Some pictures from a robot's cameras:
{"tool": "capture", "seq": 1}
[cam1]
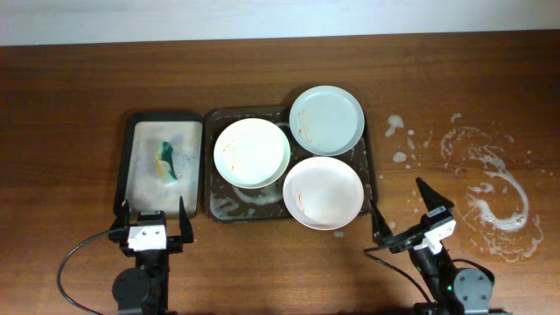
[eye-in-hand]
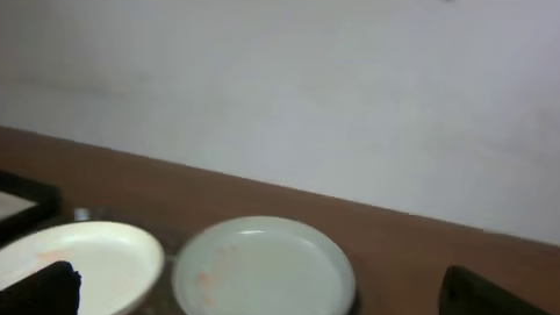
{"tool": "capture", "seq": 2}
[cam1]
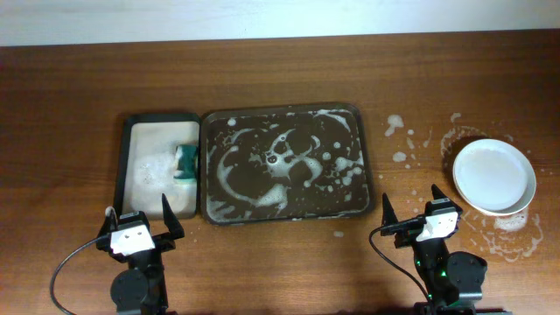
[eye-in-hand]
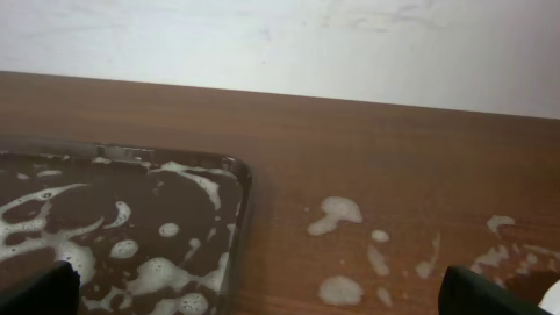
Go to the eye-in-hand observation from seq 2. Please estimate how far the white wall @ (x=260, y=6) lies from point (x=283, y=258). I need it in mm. 391 millimeters
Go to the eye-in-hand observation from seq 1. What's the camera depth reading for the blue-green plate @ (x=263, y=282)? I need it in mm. 426 millimeters
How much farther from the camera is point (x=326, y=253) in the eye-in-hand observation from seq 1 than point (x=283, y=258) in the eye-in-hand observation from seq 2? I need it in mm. 140 millimeters
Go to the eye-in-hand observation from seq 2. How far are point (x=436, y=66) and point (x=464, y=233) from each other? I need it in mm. 310 millimeters
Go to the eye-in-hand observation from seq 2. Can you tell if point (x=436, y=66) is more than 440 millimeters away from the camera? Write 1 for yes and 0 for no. 1
